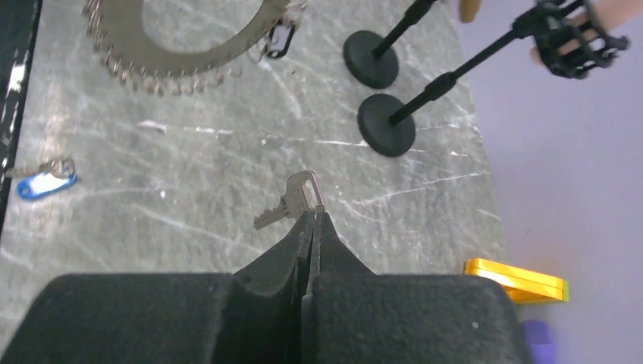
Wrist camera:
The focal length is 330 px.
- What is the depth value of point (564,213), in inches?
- 20.7 inches
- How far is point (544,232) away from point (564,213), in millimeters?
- 45 millimeters
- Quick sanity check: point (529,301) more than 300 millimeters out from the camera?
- Yes
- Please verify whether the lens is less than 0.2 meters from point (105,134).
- No
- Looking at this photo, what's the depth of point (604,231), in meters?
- 0.477 meters
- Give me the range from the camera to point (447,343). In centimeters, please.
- 2.9 centimeters
